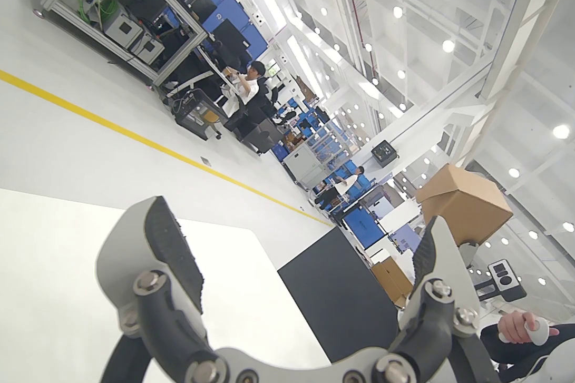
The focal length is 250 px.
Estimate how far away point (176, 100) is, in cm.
289.7
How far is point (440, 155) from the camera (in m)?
6.490
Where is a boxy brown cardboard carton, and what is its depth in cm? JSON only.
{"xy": [469, 202], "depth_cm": 32.5}
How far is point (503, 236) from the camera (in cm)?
605.7
